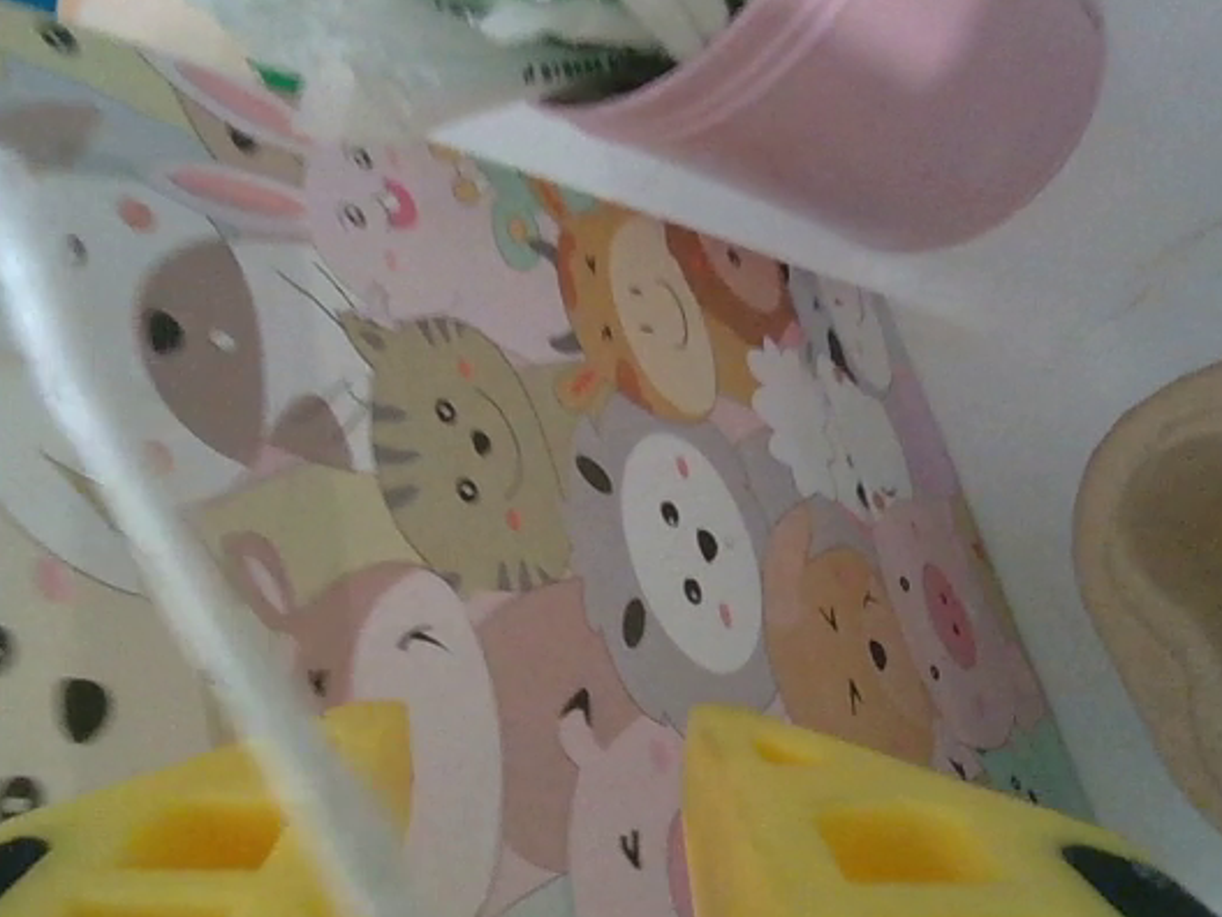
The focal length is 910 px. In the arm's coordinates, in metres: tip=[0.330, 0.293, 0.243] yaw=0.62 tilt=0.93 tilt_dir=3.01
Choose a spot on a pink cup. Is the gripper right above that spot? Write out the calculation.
Pink cup: at (910, 72)
Where the gripper would land: (1115, 604)
Offset right in the picture: about -0.012 m
Offset up in the picture: about 0.125 m
Picture right, in the arm's axes = (cos(yaw), sin(yaw)) = (cos(0.62), sin(0.62)) = (0.814, 0.581)
Picture up, in the arm's axes = (-sin(yaw), cos(yaw)) = (-0.581, 0.814)
Move = offset right * picture right + offset up * picture up = -0.012 * (0.814, 0.581) + 0.125 * (-0.581, 0.814) = (-0.082, 0.095) m
Target = tip + move = (0.330, 0.293) + (-0.082, 0.095) = (0.248, 0.388) m
Distance to move = sqrt((-0.082)^2 + 0.095^2) = 0.125 m
Lined up (within 0.02 m)? 0.125 >= 0.02, so no
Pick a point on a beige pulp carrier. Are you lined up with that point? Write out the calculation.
Beige pulp carrier: at (1188, 559)
Where the gripper would land: (1115, 604)
Offset right in the picture: about 0.028 m
Offset up in the picture: about 0.015 m
Picture right, in the arm's axes = (cos(yaw), sin(yaw)) = (cos(0.62), sin(0.62)) = (0.814, 0.581)
Picture up, in the arm's axes = (-sin(yaw), cos(yaw)) = (-0.581, 0.814)
Move = offset right * picture right + offset up * picture up = 0.028 * (0.814, 0.581) + 0.015 * (-0.581, 0.814) = (0.014, 0.028) m
Target = tip + move = (0.330, 0.293) + (0.014, 0.028) = (0.344, 0.321) m
Distance to move = sqrt(0.014^2 + 0.028^2) = 0.031 m
Lined up (within 0.02 m)? 0.031 >= 0.02, so no
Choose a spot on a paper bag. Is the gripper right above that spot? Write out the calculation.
Paper bag: at (679, 489)
Where the gripper would land: (1115, 604)
Offset right in the picture: about -0.048 m
Offset up in the picture: about 0.029 m
Picture right, in the arm's axes = (cos(yaw), sin(yaw)) = (cos(0.62), sin(0.62)) = (0.814, 0.581)
Picture up, in the arm's axes = (-sin(yaw), cos(yaw)) = (-0.581, 0.814)
Move = offset right * picture right + offset up * picture up = -0.048 * (0.814, 0.581) + 0.029 * (-0.581, 0.814) = (-0.056, -0.004) m
Target = tip + move = (0.330, 0.293) + (-0.056, -0.004) = (0.274, 0.289) m
Distance to move = sqrt((-0.056)^2 + (-0.004)^2) = 0.056 m
Lined up (within 0.02 m)? 0.056 >= 0.02, so no
